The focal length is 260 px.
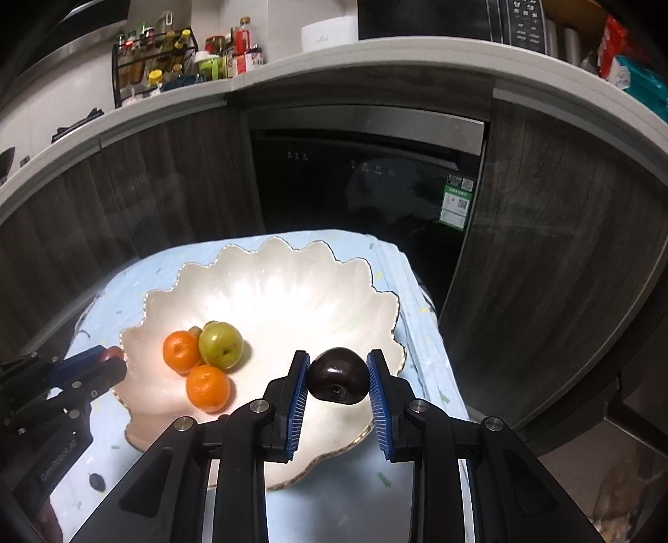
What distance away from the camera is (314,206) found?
0.57m

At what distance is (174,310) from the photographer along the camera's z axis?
26.6cm

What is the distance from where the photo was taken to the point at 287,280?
31.0 cm

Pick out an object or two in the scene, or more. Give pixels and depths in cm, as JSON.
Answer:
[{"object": "dark plum", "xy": [338, 376], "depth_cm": 10.1}, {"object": "oranges", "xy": [181, 351], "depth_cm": 21.9}]

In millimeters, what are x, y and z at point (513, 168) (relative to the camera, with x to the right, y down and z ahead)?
(228, -156, 244)

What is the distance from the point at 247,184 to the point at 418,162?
1.786 feet

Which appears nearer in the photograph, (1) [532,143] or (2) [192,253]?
(1) [532,143]

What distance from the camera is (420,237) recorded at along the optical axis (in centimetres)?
41.7

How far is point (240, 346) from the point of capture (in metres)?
0.23

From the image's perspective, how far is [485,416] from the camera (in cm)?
51.0

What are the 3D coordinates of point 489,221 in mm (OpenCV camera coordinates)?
(219, -97, 311)

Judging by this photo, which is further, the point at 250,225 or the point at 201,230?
the point at 250,225

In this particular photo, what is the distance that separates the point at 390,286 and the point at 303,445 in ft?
0.71

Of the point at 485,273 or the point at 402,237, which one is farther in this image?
the point at 402,237

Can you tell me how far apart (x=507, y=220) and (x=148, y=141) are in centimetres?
74.8

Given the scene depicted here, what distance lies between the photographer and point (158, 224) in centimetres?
53.8

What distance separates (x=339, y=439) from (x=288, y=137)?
57.5cm

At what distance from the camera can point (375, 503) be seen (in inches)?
5.67
